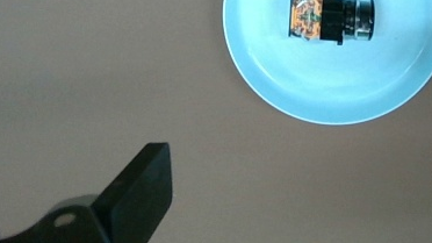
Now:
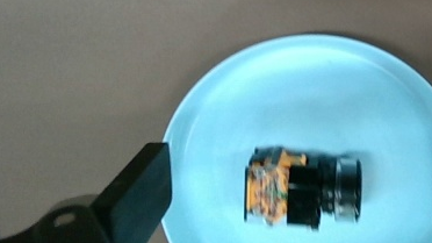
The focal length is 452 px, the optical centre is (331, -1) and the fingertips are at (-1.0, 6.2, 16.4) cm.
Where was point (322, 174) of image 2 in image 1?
[346, 6]
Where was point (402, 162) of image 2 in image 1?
[403, 5]
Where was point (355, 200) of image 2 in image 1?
[370, 24]
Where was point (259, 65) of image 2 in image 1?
out of view
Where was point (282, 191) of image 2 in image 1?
[317, 14]
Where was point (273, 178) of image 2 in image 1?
[310, 5]
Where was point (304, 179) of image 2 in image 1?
[333, 7]
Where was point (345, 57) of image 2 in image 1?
out of view
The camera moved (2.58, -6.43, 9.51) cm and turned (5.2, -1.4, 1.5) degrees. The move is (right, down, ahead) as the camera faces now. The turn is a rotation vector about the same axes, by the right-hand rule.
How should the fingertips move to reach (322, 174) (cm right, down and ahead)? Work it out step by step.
In image 1: (346, 6)
Lens distortion: small
Without the rotation = (346, 6) rotated by (-5.2, 1.4, -1.5) degrees = (358, 47)
Disparity in y = 47 − 174 = -127 px
Pixels from centre = 47 − (-1) = 48 px
Depth = (focal length × move down − pixels from centre × move ahead) ÷ disparity = (452 × (-6.43) − 48 × 9.51) ÷ (-127) = (-2906.36 − 456.48) ÷ (-127) = -3362.84 ÷ (-127) = 26.5 cm
Right of the camera = (x − centre x) × depth ÷ focal length = (322 − 331) × 26.5 ÷ 452 = -0.5 cm
Down from the camera = (y − centre y) × depth ÷ focal length = (174 − (-1)) × 26.5 ÷ 452 = 10.3 cm
From the fingertips = (right, down, depth) − fingertips = (-0.5, 10.3, 26.5) − (-1.0, 6.2, 16.4) = (0.5, 4.1, 10.1) cm
Would closing now pinch that exact spot? no
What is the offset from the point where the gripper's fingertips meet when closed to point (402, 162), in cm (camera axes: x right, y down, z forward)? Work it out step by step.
In image 1: (403, 5)
Lens distortion: small
Without the rotation = (403, 5) rotated by (-5.2, 1.4, -1.5) degrees = (415, 44)
Disparity in y = 44 − 162 = -118 px
Pixels from centre = 44 − (-1) = 45 px
Depth = (focal length × move down − pixels from centre × move ahead) ÷ disparity = (452 × (-6.43) − 45 × 9.51) ÷ (-118) = (-2906.36 − 427.95) ÷ (-118) = -3334.31 ÷ (-118) = 28.3 cm
Right of the camera = (x − centre x) × depth ÷ focal length = (402 − 331) × 28.3 ÷ 452 = 4.4 cm
Down from the camera = (y − centre y) × depth ÷ focal length = (162 − (-1)) × 28.3 ÷ 452 = 10.2 cm
From the fingertips = (right, down, depth) − fingertips = (4.4, 10.2, 28.3) − (-1.0, 6.2, 16.4) = (5.4, 4.0, 11.9) cm
Would closing now pinch that exact spot? no
